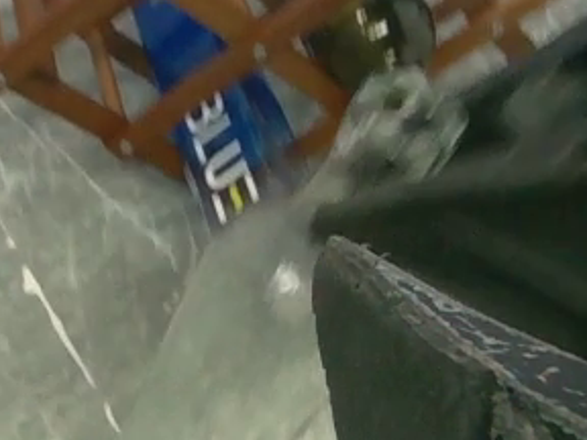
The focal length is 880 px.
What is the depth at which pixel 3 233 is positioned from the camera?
59.1 cm

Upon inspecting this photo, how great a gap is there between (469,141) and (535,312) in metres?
0.047

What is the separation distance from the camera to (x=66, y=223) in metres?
0.606

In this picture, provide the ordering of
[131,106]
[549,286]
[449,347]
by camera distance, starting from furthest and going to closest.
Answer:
[131,106]
[549,286]
[449,347]

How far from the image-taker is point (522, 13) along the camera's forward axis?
1.846 ft

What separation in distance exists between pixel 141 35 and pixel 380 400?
0.563 meters

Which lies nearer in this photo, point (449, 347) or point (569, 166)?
point (449, 347)

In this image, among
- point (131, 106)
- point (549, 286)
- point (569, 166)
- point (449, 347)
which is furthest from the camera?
point (131, 106)

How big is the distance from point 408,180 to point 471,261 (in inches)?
0.99

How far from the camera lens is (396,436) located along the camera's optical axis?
117 mm

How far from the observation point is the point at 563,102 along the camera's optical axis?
23.6cm

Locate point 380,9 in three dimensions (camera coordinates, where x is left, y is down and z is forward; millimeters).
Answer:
(-50, -126, 538)

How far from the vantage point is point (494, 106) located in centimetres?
24.5

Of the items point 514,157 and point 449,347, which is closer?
point 449,347

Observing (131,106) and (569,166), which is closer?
(569,166)

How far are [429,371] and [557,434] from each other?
0.026 m

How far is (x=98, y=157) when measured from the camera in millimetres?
650

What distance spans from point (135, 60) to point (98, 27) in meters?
0.041

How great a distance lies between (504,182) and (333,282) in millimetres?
84

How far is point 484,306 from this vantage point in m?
0.242

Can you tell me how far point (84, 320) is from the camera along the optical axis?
1.845 ft

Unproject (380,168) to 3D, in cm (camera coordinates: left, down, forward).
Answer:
(-2.3, -1.5, 25.4)

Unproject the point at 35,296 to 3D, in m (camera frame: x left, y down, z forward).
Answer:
(0.169, 0.051, 0.566)
